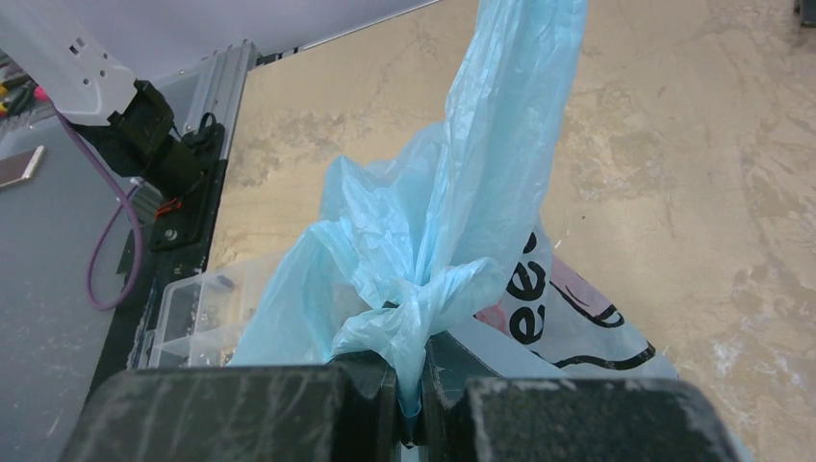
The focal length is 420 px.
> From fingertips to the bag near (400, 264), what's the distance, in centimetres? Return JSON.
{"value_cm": 3.5}
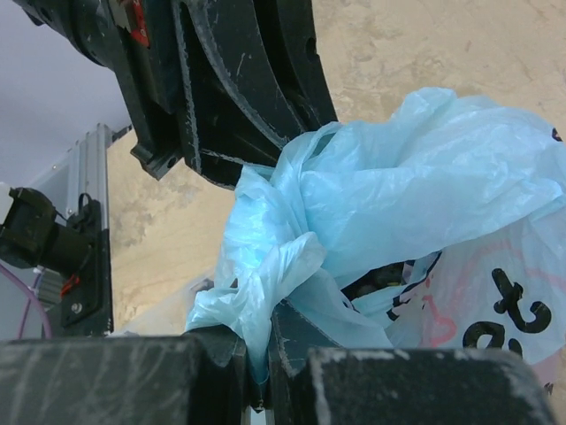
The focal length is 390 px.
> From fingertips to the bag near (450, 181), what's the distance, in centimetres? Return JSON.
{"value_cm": 7.7}
